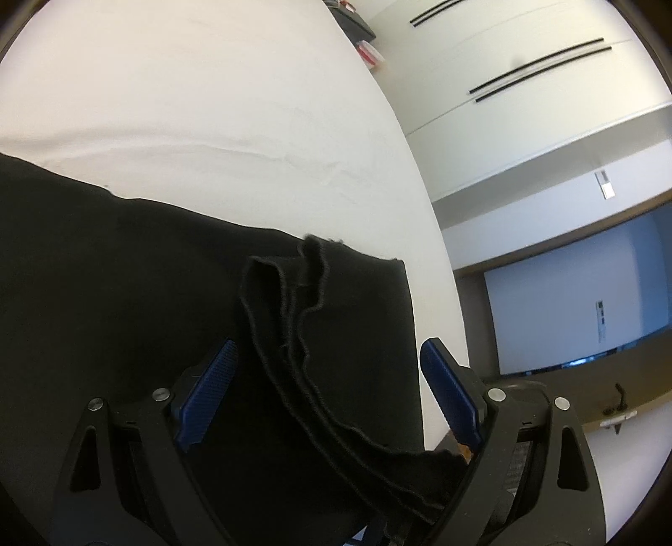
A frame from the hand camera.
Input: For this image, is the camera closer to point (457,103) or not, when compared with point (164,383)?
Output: No.
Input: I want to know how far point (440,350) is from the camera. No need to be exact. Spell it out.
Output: Nine centimetres.
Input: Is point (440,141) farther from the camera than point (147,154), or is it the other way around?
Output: Point (440,141).
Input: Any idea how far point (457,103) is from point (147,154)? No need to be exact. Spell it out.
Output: One hundred thirty-seven centimetres.
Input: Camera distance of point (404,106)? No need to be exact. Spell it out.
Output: One hundred eighteen centimetres.
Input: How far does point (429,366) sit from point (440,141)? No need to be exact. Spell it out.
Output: One hundred twenty-eight centimetres.
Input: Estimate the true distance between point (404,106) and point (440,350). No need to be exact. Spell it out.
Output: One hundred forty-nine centimetres.
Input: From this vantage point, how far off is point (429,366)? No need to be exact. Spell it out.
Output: Ten centimetres.
